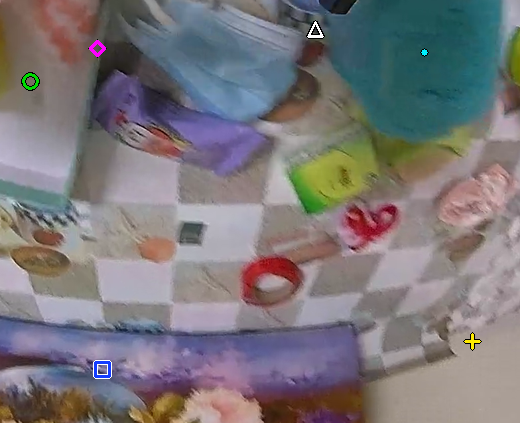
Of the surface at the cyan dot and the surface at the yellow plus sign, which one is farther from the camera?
the surface at the yellow plus sign
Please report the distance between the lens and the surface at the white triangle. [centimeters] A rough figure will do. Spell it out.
twenty-three centimetres
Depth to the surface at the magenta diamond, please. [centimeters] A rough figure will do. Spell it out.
nineteen centimetres
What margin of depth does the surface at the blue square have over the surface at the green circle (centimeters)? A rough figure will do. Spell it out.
sixteen centimetres
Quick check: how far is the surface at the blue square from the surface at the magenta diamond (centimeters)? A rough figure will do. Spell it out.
thirty-two centimetres
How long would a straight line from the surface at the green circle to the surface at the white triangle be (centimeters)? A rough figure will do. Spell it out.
eighteen centimetres
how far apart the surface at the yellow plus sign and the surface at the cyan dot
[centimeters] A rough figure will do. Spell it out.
fifty-eight centimetres
